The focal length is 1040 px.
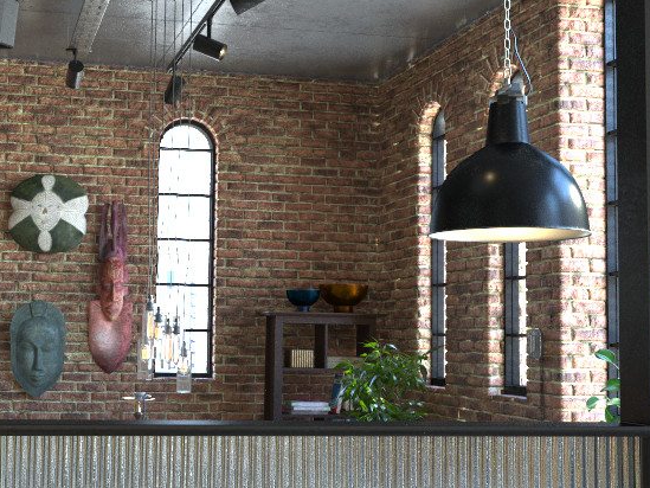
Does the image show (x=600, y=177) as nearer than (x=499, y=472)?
No

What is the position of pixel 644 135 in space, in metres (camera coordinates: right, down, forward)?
(0.32, -0.11, 1.13)

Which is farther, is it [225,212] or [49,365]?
[225,212]

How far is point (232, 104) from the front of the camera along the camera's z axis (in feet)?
23.6

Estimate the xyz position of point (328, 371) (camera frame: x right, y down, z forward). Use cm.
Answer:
(2, 88, 726)

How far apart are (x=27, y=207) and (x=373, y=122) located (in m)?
2.52

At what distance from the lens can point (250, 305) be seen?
23.3 ft

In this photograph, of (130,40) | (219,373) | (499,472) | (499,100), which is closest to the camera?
(499,472)

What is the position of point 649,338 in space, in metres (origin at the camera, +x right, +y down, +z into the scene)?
(0.32, 0.10, 1.11)

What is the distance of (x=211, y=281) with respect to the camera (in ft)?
23.4

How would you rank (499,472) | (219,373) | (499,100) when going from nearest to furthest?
(499,472) → (499,100) → (219,373)

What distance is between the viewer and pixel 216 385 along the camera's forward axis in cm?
700

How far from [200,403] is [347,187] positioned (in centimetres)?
182

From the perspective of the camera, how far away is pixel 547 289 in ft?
17.4

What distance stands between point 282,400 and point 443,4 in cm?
285

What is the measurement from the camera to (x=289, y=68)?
23.4 feet

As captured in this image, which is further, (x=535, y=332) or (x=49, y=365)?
(x=49, y=365)

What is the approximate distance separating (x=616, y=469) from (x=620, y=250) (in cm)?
23

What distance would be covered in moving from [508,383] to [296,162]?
89.6 inches

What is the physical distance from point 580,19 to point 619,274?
14.7 feet

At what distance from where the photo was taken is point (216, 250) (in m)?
7.09

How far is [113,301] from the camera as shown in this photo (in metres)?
6.65

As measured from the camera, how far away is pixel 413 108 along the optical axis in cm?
692
